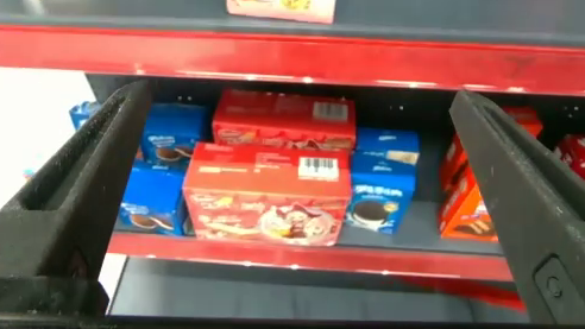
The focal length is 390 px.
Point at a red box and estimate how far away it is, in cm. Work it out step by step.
Location: (268, 194)
Endpoints: (184, 189), (348, 199)
Span in the image = sqrt((348 - 184)**2 + (199 - 189)**2) = 164 px
Physical span ~ 23.6 cm
Distance from the camera = focal length * physical span / span in the image = 390 * 23.6 / 164 = 56.1 cm
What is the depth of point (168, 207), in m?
0.63
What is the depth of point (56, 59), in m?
0.38
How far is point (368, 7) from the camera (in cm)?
36.6
